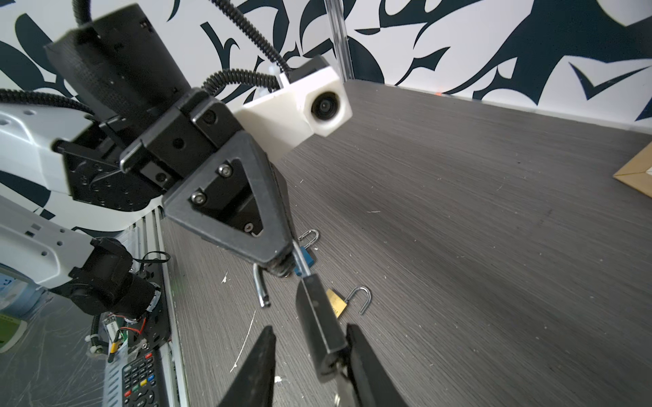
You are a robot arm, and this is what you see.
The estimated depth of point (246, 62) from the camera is 63 centimeters.
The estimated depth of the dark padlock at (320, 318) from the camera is 8 centimeters.
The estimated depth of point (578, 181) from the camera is 31 centimeters.
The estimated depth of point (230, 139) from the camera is 14 centimeters.
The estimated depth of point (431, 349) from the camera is 26 centimeters.
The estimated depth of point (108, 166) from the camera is 20 centimeters.
